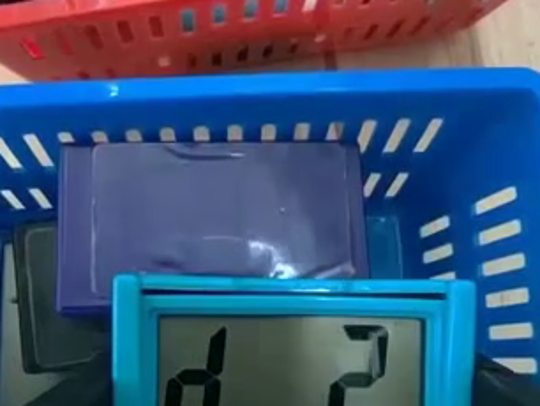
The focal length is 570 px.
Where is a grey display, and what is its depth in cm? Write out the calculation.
Pixel: (307, 380)
Edge pixels: (159, 381), (422, 381)
Size in pixels = 422 - 159 = 263 px
Real size ≈ 4.3 cm
Distance from the camera = focal length · real size / size in pixels = 570 · 4.3 / 263 = 9.3 cm
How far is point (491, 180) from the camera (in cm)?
11.8
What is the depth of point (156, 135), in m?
0.108
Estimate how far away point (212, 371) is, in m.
0.093
